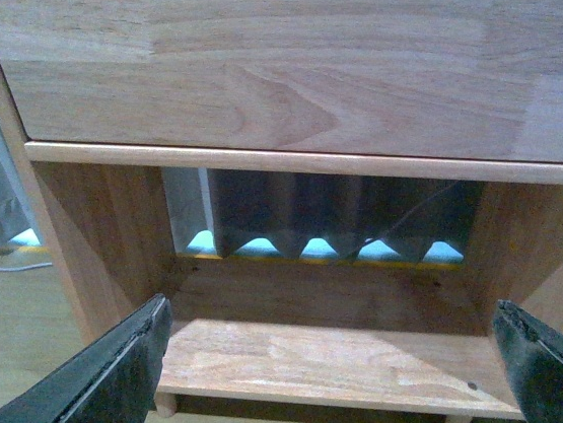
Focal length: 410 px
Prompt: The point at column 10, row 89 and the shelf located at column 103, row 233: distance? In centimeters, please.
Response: 19.9

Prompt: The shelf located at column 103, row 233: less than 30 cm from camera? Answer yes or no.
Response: No.

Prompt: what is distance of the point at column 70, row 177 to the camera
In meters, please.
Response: 0.418

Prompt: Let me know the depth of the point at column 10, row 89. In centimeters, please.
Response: 34.2

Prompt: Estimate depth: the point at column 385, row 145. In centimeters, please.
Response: 33.1

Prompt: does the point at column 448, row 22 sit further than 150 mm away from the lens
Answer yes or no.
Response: Yes.

